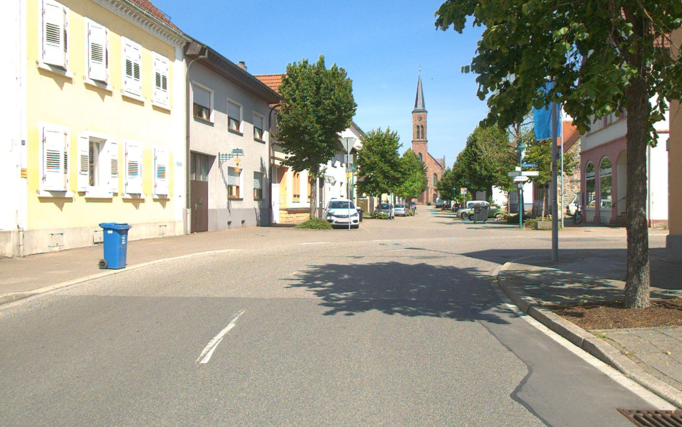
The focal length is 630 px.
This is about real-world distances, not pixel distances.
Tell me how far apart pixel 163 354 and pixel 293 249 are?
12.6 metres

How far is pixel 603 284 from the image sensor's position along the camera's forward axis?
33.6ft

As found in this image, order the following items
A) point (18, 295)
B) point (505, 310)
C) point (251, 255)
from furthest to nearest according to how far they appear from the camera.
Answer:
point (251, 255) > point (18, 295) > point (505, 310)

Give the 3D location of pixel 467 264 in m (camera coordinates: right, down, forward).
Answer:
(2.99, 1.14, 14.94)

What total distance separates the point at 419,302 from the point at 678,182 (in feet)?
25.1

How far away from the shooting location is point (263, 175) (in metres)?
35.3

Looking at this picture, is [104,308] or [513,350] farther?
[104,308]

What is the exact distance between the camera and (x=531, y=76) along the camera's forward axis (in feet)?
24.1

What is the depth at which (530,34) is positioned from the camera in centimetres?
742

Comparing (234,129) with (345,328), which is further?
(234,129)

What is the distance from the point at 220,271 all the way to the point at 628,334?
29.3ft

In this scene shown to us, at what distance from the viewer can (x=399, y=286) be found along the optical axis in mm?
11222

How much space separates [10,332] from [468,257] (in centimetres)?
1151

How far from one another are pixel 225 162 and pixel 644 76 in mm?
22642

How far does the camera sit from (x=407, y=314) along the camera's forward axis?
28.2 ft

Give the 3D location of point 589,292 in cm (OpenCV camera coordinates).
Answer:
(372, 113, 945)

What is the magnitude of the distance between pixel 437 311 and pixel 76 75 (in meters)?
13.1

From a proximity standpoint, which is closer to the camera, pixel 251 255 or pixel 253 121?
pixel 251 255

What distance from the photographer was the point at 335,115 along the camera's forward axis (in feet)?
98.7

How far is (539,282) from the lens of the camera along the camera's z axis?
35.0ft

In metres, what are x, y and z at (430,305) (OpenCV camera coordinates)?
(1.32, 1.29, 9.32)

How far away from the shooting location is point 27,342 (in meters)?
6.90

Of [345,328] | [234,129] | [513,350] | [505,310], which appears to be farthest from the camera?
[234,129]
